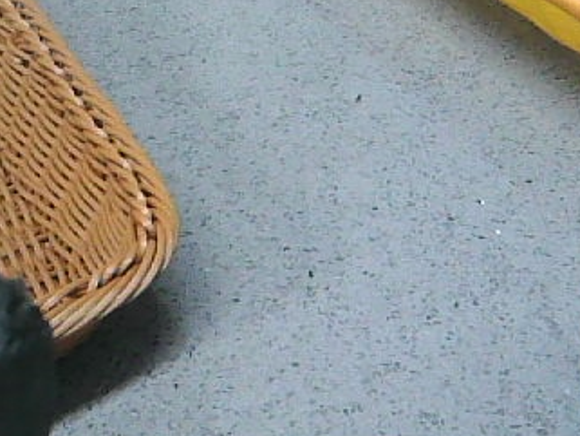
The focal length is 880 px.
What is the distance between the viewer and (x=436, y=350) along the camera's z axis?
34.6 cm

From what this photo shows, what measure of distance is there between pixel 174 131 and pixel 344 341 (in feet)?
0.493

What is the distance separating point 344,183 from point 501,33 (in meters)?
0.145

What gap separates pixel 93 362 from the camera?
1.151ft

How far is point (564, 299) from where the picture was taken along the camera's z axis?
1.172ft

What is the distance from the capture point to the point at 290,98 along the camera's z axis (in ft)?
1.490

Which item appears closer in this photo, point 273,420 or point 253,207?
point 273,420

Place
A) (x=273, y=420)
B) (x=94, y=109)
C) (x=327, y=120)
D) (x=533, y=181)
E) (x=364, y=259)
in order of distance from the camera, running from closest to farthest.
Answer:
(x=273, y=420)
(x=94, y=109)
(x=364, y=259)
(x=533, y=181)
(x=327, y=120)

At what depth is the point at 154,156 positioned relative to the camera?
16.89 inches

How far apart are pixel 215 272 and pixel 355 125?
110 mm

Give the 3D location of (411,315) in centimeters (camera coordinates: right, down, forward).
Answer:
(4.9, 3.9, 35.7)

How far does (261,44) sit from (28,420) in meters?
0.409

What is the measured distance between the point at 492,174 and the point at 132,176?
0.173 meters

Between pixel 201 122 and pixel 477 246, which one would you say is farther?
pixel 201 122

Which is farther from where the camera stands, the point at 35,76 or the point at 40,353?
the point at 35,76

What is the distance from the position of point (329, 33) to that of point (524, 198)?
6.21 inches

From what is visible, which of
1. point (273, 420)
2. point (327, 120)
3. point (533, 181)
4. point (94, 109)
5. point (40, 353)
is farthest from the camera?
point (327, 120)

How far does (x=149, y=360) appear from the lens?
0.351 m

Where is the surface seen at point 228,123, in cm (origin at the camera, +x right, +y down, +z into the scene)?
(-3.1, -4.7, 44.4)

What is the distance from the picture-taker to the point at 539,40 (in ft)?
1.555

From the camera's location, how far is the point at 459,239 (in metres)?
0.382

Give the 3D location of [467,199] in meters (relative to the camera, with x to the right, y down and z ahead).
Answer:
(0.080, -0.008, 0.398)

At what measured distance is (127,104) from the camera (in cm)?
45.7
